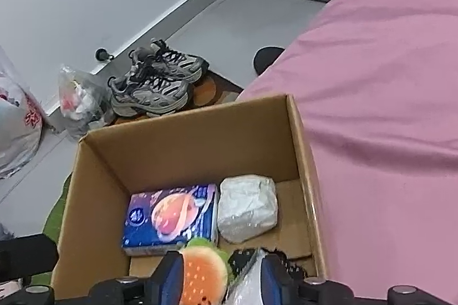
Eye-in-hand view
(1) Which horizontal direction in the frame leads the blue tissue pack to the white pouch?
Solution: right
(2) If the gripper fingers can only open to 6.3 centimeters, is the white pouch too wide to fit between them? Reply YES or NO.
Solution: NO
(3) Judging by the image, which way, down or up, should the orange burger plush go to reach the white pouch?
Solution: up
